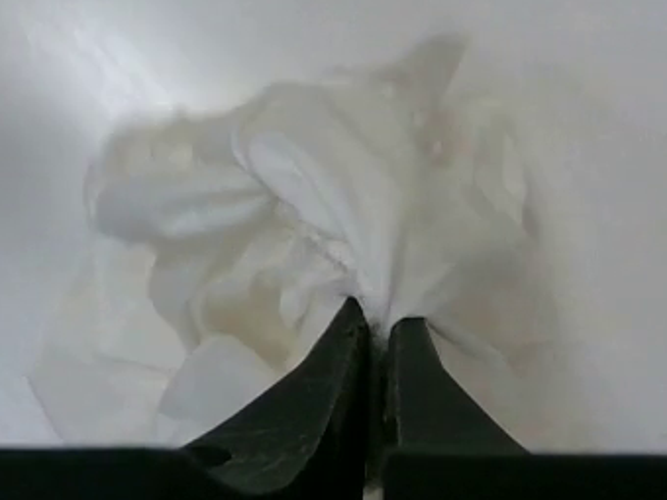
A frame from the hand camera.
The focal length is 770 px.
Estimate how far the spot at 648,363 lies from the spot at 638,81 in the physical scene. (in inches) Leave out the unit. 6.8
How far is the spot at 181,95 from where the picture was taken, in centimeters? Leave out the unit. 46.3
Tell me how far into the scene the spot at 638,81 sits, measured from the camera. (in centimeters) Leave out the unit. 45.8
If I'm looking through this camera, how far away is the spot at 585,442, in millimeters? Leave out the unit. 441
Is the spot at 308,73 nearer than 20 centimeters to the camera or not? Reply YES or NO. NO
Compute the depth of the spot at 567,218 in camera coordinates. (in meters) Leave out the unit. 0.452
